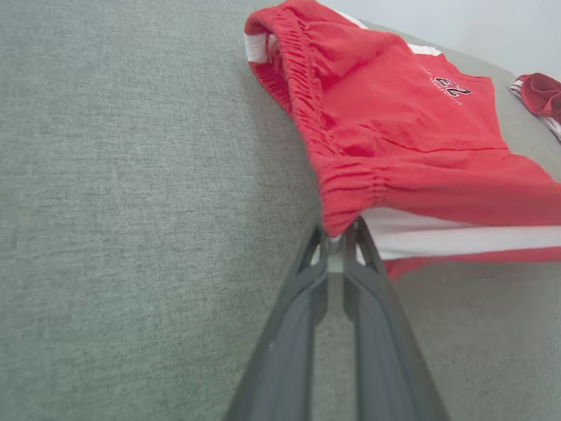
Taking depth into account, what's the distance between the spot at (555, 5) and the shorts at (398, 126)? 33.4 inches
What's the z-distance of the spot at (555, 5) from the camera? 26.6 inches
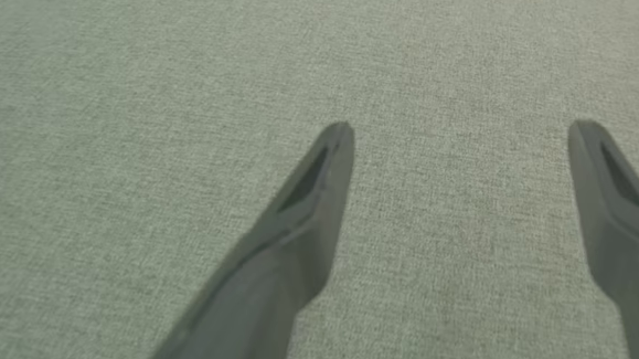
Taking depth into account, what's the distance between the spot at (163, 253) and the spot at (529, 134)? 6.2 inches
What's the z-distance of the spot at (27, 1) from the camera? 13.2 inches
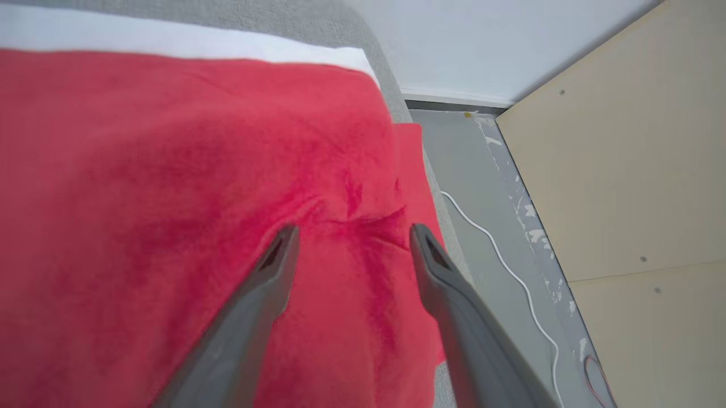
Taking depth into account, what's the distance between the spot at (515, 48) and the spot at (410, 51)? 10.5 inches
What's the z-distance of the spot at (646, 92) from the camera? 24.6 inches
